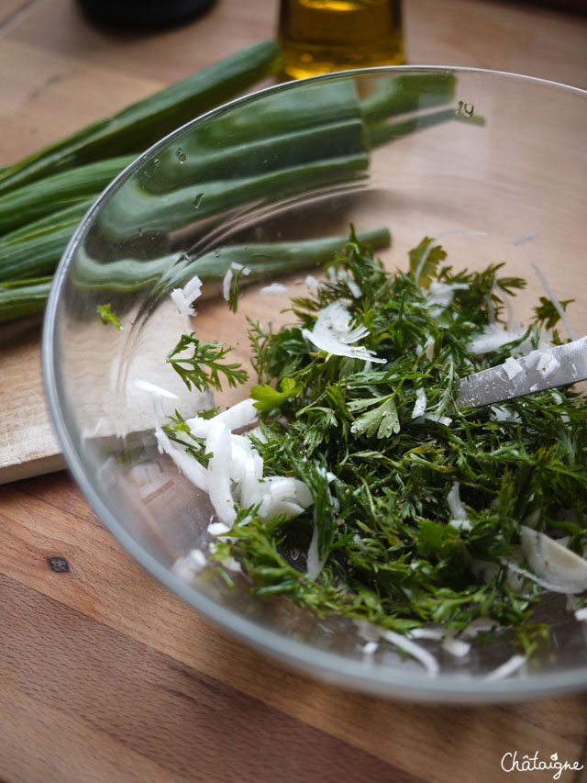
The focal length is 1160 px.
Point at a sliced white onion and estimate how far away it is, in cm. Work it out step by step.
Location: (220, 474)
Edge pixels: (216, 423), (225, 523)
Apparent size = √((225 − 216)² + (523 − 423)²) = 100 px
Actual size ≈ 3.2 cm
Distance = focal length × actual size ÷ apparent size = 1160 × 3.2 ÷ 100 = 37.1 cm
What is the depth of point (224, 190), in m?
0.427
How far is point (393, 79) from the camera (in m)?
0.427
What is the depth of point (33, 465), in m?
0.406
